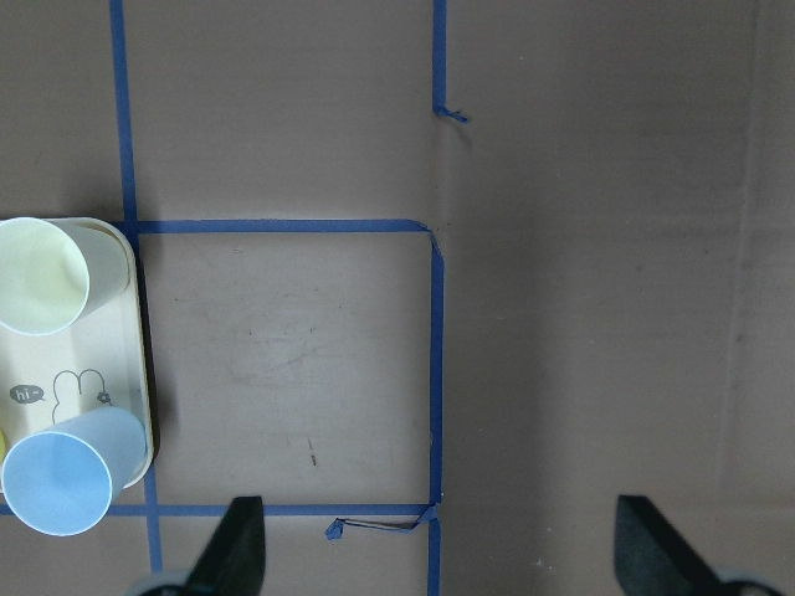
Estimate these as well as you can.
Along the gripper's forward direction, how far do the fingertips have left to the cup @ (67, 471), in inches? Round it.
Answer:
I'd say 11in.
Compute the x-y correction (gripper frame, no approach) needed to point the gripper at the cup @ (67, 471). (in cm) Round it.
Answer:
Go 28cm left and 11cm down.
